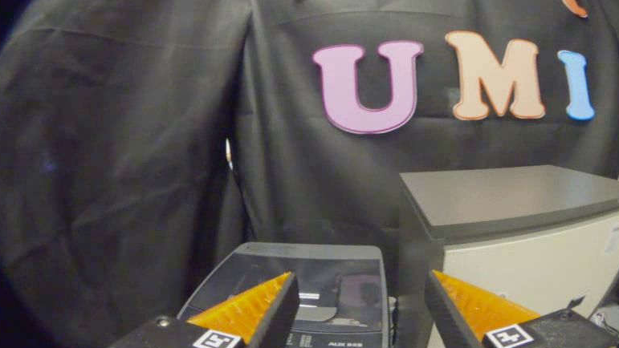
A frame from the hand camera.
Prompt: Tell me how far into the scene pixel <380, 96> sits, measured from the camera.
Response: 520 mm

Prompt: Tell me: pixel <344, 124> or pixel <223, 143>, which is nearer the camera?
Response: Pixel <344, 124>

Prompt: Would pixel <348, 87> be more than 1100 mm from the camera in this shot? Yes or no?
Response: No

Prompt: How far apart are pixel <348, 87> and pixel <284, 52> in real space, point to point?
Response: 180 mm

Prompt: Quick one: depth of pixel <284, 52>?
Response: 543 mm

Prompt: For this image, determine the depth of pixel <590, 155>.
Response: 430 mm

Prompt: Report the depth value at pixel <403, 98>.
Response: 508 mm

